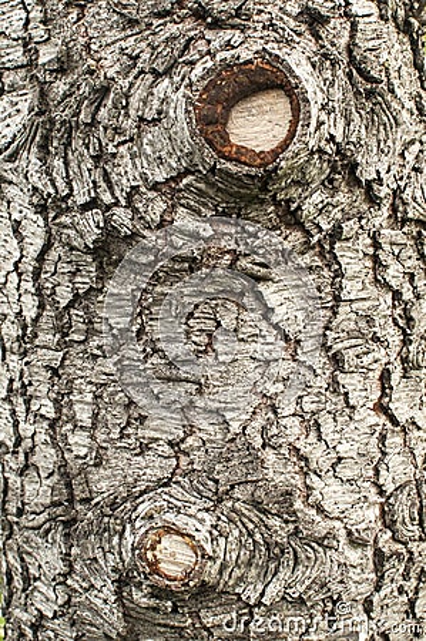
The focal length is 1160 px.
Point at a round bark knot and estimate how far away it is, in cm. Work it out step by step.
Pixel: (248, 113)
Opposite edges: (217, 153), (282, 71)
Apparent size = √((282 - 217)² + (153 - 71)²) = 105 px
Physical size ≈ 7.5 cm
Depth = focal length × physical size / apparent size = 1160 × 7.5 / 105 = 82.9 cm
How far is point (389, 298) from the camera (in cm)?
92.5
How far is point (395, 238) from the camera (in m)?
0.918
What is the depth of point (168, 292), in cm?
89.0
